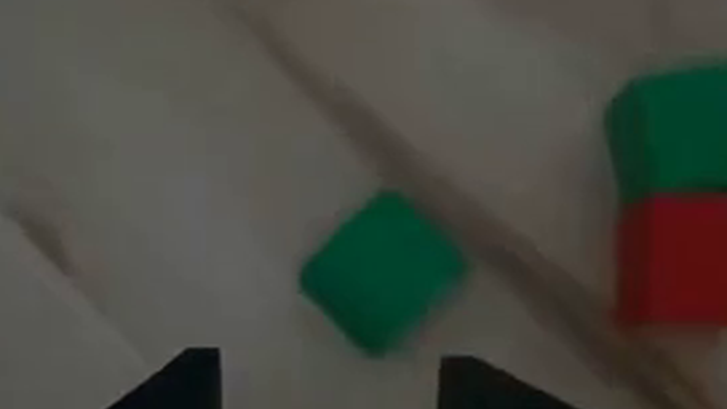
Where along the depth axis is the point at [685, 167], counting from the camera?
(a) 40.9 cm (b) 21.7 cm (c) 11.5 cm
b
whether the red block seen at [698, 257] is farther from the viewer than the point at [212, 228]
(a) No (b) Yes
a
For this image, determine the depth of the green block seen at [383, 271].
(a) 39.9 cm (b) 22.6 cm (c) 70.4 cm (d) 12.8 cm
b
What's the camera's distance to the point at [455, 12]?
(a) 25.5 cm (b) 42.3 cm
a
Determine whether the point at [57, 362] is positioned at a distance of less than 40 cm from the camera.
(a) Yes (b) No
a
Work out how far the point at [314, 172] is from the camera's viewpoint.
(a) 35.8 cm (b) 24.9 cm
b
